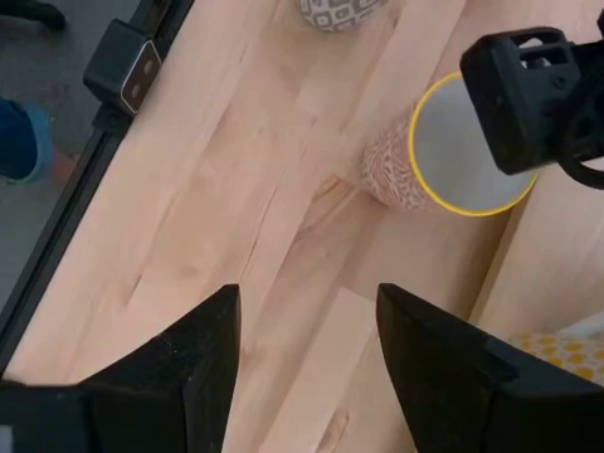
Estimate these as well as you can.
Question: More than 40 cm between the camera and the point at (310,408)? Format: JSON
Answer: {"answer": false}

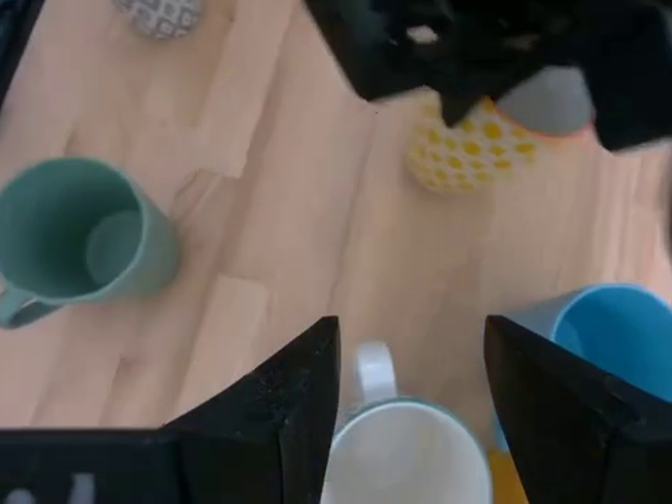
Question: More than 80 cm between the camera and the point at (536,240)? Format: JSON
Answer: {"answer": false}

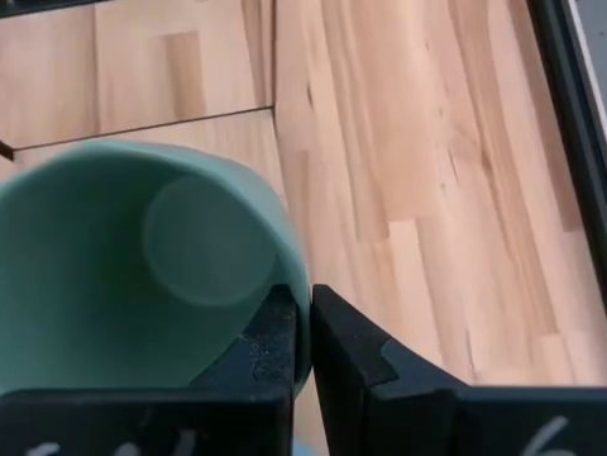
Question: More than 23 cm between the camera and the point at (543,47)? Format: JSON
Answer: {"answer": true}

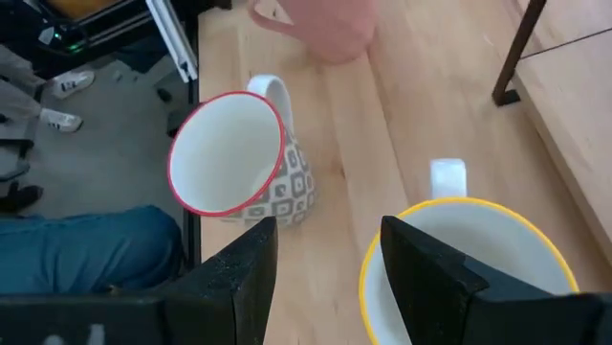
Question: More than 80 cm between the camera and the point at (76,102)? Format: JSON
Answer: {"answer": true}

